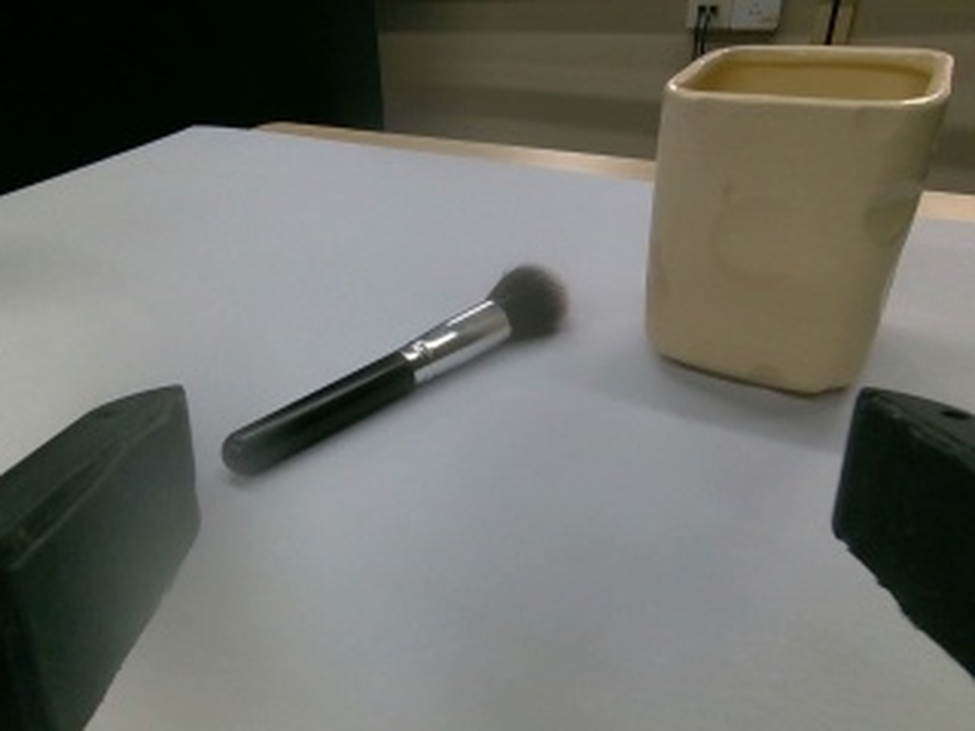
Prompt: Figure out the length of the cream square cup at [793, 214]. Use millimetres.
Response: It's about 132 mm long.

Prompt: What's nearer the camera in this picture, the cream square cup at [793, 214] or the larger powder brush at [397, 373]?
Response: The cream square cup is closer to the camera.

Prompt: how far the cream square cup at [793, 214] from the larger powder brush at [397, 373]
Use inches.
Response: Looks like 5.9 in.

